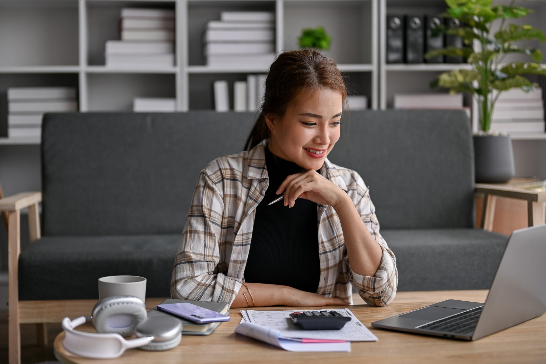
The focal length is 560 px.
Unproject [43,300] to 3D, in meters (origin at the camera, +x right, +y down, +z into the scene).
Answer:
(-0.80, 0.41, 1.93)

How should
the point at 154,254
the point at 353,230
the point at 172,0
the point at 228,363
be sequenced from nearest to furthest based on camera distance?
the point at 228,363 → the point at 353,230 → the point at 154,254 → the point at 172,0

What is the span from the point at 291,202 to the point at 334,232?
0.45 feet

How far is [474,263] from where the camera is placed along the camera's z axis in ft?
6.93

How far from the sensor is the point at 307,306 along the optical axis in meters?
1.20

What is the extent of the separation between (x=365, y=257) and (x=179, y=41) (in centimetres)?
219

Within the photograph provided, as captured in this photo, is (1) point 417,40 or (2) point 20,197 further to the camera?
(1) point 417,40

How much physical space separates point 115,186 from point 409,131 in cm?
134

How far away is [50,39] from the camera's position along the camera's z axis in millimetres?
3306

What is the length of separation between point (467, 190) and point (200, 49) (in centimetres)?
179

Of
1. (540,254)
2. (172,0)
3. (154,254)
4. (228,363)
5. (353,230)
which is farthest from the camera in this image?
(172,0)

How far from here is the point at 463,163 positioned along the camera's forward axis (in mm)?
2580

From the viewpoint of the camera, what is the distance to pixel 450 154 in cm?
258

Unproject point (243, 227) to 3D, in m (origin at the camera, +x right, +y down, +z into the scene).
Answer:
(-0.07, 0.11, 1.30)

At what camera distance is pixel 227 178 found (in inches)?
52.4

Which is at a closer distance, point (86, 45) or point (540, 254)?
point (540, 254)

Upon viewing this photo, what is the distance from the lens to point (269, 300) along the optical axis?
1.24 metres

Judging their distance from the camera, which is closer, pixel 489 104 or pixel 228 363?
pixel 228 363

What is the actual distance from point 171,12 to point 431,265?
201cm

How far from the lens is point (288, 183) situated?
4.06 feet

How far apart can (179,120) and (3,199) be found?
832 millimetres

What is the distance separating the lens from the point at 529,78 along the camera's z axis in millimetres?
3488

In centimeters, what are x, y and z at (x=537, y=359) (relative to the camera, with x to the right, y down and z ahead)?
(37, 25, 81)
